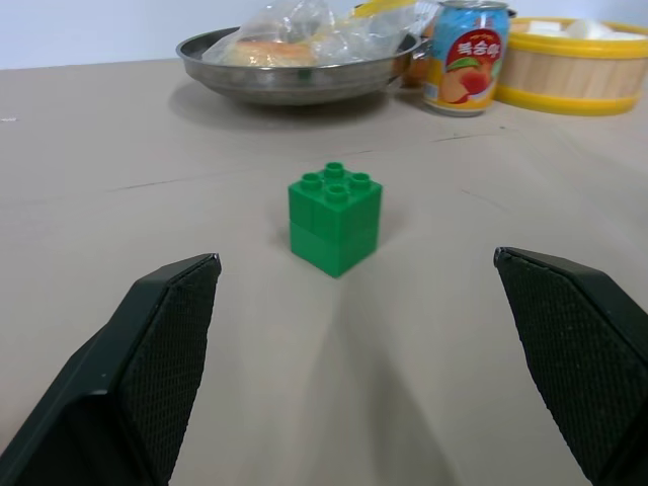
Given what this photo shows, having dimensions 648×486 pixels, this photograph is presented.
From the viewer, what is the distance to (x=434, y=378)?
5.63 inches

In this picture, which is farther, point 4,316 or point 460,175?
point 460,175

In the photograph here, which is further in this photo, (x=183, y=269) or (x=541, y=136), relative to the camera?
(x=541, y=136)

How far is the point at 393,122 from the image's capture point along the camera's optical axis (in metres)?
0.35

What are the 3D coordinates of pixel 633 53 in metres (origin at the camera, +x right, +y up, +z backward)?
(0.271, 0.168, -0.343)

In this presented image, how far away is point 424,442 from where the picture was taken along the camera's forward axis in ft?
0.41

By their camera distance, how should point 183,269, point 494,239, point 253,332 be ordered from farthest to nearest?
point 494,239 > point 253,332 > point 183,269

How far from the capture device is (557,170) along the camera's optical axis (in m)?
0.29

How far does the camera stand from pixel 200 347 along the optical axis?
0.285 ft

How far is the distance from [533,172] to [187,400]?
0.930ft

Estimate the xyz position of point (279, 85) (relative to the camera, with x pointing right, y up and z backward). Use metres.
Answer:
(-0.033, 0.121, -0.302)

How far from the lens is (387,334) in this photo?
0.16m

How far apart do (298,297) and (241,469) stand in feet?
0.26

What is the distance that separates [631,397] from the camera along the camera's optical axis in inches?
2.30

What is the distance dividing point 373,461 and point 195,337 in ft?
0.24

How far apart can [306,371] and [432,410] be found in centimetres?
4.6

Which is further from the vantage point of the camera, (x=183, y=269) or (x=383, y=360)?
(x=383, y=360)

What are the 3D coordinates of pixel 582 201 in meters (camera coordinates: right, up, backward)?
(0.163, 0.027, -0.247)

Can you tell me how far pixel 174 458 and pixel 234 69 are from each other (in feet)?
0.91

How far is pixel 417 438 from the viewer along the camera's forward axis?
12.5 cm

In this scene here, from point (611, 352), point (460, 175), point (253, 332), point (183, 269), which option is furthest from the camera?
point (460, 175)

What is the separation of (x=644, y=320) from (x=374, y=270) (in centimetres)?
13.7

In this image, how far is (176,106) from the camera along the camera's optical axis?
0.38 m
